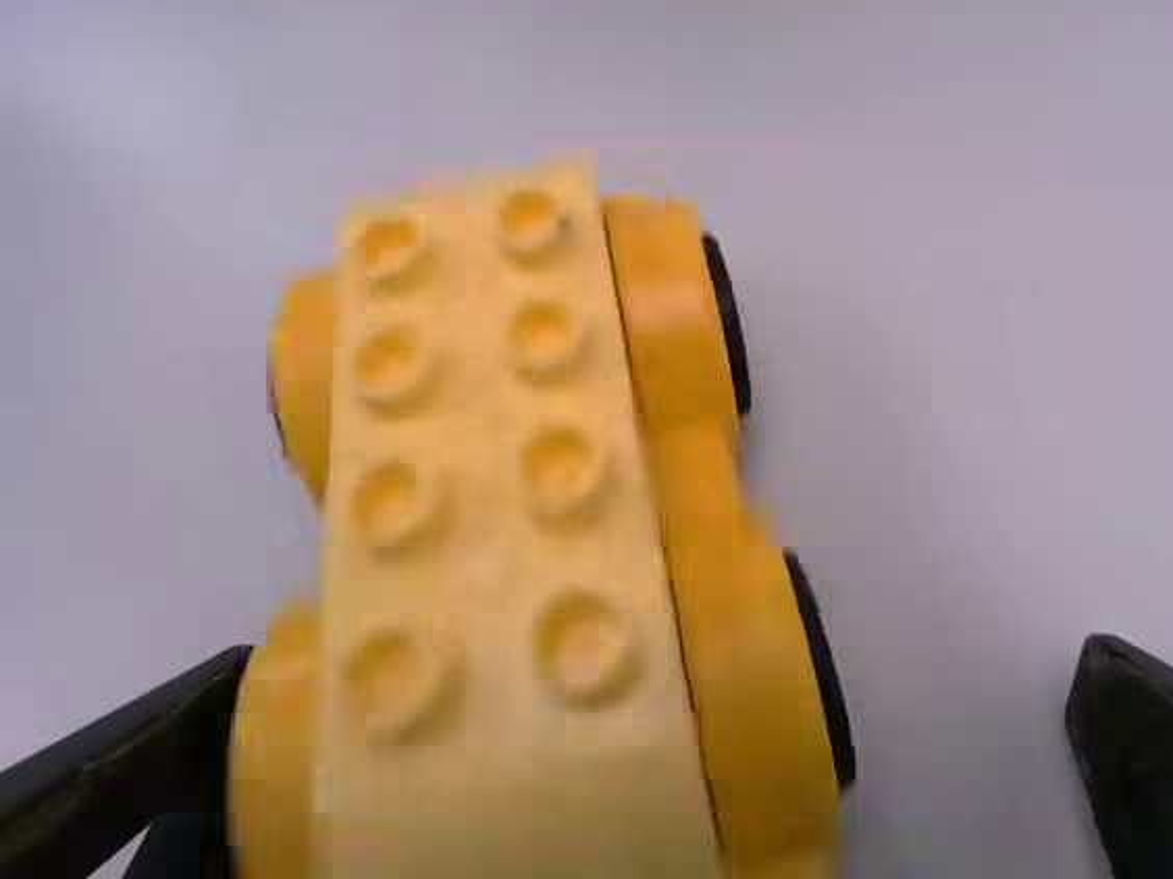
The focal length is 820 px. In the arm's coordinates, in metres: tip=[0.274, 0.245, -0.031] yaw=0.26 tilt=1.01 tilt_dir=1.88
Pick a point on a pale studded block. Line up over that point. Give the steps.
Pale studded block: pixel (475, 589)
Where the gripper would land: (674, 688)
Error right in the image ≈ -0.015 m
Error up in the image ≈ 0.003 m
Image right, in the arm's axes = (cos(yaw), sin(yaw)) = (cos(0.26), sin(0.26)) = (0.966, 0.257)
Image up, in the arm's axes = (-sin(yaw), cos(yaw)) = (-0.257, 0.966)
Move = error right · image right + error up · image up = -0.015 · (0.966, 0.257) + 0.003 · (-0.257, 0.966) = (-0.015, -0.001) m
New position = tip + move = (0.274, 0.245) + (-0.015, -0.001) = (0.259, 0.244) m
Distance to move = √((-0.015)² + (-0.001)²) = 0.015 m
Already lined up (within 0.02 m)? 0.015 < 0.02, so yes
